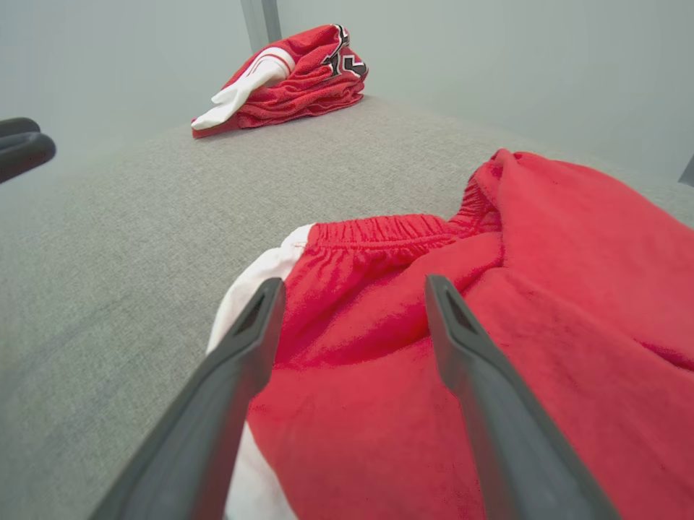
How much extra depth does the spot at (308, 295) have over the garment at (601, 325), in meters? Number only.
0.056
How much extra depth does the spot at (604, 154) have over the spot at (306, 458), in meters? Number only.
0.449
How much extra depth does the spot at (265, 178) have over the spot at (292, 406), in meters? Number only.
0.168
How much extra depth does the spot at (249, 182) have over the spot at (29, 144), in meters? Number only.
0.176
